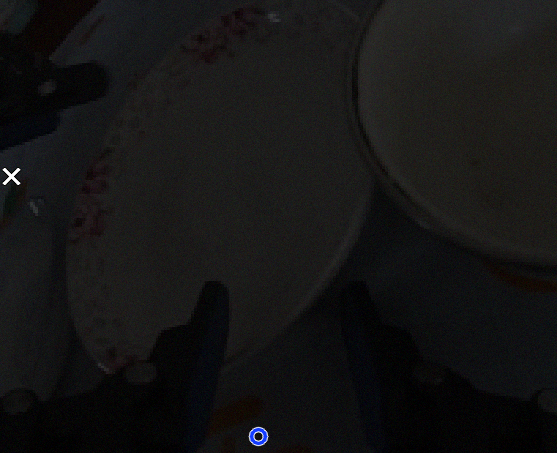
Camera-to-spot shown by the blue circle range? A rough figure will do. 13 centimeters
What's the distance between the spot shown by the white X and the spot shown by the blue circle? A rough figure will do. 49 centimeters
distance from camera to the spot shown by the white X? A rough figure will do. 46 centimeters
